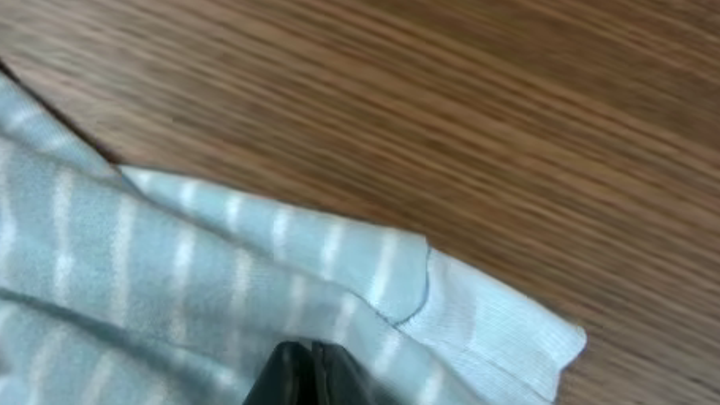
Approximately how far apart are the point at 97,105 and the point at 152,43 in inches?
0.71

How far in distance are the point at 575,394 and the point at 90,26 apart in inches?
5.00

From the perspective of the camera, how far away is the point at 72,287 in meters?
0.10

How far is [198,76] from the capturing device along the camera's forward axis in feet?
0.35

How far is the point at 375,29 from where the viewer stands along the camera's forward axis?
0.361 feet

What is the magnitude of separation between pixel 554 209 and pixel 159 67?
89mm

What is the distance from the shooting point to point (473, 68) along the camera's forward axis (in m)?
0.11

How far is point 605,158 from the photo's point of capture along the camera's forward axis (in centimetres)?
11.0

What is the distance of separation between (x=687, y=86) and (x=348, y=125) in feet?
0.24

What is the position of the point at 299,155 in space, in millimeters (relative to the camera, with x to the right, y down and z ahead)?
(-13, -10, 107)

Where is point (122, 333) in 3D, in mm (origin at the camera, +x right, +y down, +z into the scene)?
(-48, 26, 101)

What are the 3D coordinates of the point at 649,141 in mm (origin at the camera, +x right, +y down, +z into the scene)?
(60, -13, 111)

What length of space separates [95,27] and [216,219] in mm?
51

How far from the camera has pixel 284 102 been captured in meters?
0.11

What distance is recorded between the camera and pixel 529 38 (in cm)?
11.2

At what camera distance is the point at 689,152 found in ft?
0.37

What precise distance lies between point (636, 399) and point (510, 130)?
5.9 centimetres

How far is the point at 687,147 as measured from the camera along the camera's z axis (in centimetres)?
11.2
